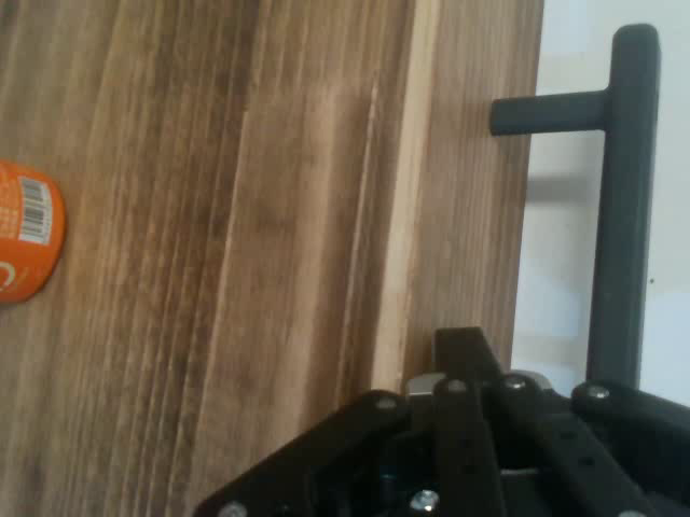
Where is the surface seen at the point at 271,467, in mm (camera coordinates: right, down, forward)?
(-13, 37, 115)

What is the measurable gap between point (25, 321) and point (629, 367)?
8.47 inches

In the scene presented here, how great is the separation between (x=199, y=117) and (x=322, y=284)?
78 millimetres

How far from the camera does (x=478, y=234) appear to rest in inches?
9.35

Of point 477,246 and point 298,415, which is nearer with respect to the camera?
point 298,415

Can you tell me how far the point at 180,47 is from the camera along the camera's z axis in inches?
9.13

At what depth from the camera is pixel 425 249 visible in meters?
0.199

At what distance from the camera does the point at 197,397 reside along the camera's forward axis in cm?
20.3

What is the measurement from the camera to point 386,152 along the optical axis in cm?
19.0

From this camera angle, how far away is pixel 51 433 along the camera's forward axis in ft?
0.767

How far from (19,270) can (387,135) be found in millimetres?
142

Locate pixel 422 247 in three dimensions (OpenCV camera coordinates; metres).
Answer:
(0.023, -0.003, 0.197)

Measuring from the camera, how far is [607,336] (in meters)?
0.205

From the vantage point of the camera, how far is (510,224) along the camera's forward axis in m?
0.270

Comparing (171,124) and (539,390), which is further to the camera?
(171,124)

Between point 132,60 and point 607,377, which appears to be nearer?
point 607,377

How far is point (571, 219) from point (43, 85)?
0.230 metres

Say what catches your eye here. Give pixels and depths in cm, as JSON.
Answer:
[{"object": "bottle", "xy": [28, 242], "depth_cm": 23.4}, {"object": "handle bar", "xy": [625, 215], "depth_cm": 20.6}]
